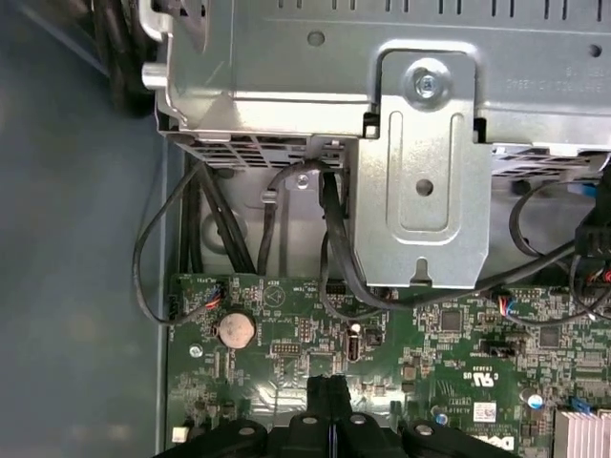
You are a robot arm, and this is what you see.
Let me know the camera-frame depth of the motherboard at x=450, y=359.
21.8 centimetres
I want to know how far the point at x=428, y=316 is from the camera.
21.8 centimetres
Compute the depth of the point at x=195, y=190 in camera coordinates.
22.9 centimetres
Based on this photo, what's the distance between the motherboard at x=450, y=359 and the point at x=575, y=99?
14.8 centimetres
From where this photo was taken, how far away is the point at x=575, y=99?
13.4 centimetres
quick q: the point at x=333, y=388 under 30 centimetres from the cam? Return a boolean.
true
